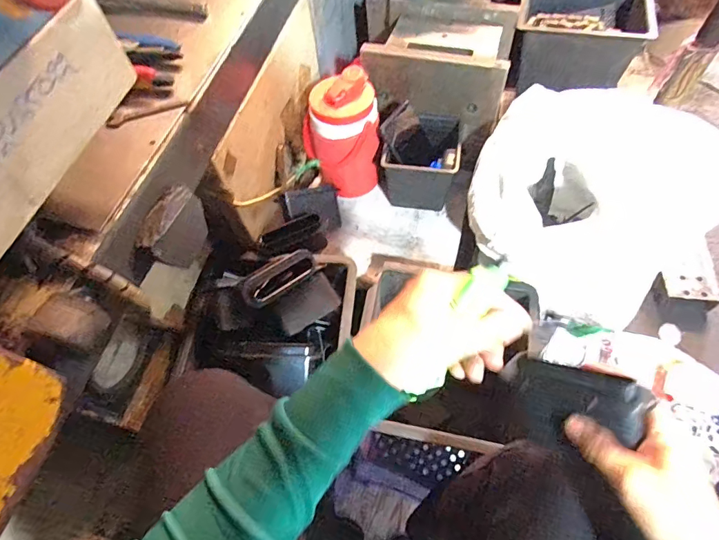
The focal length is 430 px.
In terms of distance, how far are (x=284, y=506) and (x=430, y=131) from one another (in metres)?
0.68

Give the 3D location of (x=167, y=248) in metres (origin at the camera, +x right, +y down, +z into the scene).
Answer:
(-0.214, -0.024, 0.481)

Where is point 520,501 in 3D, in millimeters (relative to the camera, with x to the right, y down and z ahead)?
(153, 220, 410)

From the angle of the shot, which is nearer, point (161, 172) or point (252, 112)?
point (161, 172)

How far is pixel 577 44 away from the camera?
0.85 metres

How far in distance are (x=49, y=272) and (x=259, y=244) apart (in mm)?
346

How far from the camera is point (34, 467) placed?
33.7 centimetres

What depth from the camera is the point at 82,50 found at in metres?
0.33

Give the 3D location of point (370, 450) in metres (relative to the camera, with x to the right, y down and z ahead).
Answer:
(0.020, 0.341, 0.816)

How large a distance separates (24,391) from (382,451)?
63.2 cm

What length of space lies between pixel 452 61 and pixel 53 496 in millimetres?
942

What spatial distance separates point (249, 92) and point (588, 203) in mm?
770

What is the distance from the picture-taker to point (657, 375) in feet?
2.49

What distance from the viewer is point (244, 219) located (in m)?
0.69

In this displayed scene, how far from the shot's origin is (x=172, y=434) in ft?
2.55

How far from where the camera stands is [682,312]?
1.15m

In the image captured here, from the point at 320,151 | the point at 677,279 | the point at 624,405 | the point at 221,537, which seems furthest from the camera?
the point at 677,279

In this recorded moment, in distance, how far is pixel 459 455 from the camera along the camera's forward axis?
0.79m

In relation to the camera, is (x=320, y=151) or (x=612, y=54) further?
(x=612, y=54)

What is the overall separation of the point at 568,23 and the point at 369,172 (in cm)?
54.4

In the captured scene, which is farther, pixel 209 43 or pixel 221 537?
pixel 209 43

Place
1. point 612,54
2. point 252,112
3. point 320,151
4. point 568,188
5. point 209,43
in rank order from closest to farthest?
point 209,43 → point 252,112 → point 320,151 → point 612,54 → point 568,188

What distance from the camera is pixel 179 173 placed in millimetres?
512
